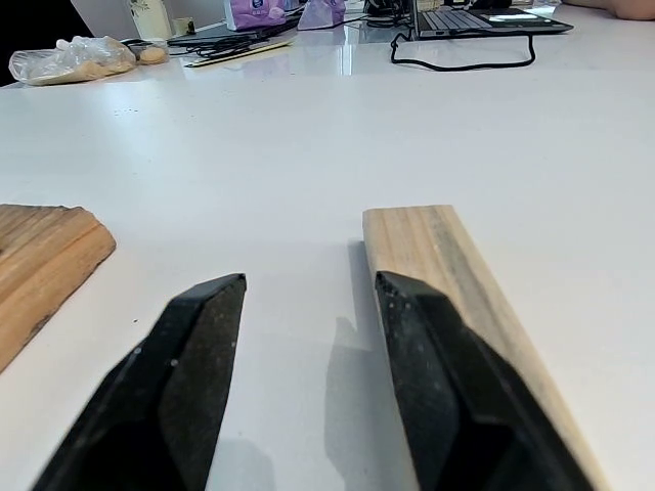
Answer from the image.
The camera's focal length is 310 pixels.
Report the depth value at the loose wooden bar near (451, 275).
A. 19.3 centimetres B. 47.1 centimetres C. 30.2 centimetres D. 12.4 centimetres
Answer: D.
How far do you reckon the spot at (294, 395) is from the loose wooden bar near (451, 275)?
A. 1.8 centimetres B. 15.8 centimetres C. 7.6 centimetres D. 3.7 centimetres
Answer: C.
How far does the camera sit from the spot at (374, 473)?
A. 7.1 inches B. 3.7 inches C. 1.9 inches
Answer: B.
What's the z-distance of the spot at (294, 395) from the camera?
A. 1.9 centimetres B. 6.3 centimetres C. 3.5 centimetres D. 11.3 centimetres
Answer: D.
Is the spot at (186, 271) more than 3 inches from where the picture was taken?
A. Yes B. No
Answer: A.
